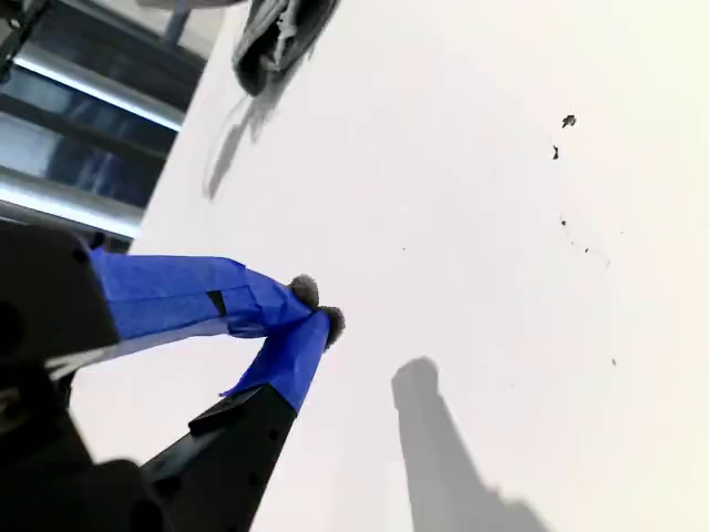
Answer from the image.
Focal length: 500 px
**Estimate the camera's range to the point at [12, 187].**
Looking through the camera, the point at [12, 187] is about 2.415 m away.

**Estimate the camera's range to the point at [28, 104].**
Looking through the camera, the point at [28, 104] is about 2.642 m away.

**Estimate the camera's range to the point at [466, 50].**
Looking through the camera, the point at [466, 50] is about 0.190 m away.

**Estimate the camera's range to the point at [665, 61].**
Looking through the camera, the point at [665, 61] is about 0.122 m away.

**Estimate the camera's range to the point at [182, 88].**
Looking through the camera, the point at [182, 88] is about 3.322 m away.

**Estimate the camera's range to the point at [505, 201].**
Looking through the camera, the point at [505, 201] is about 0.151 m away.

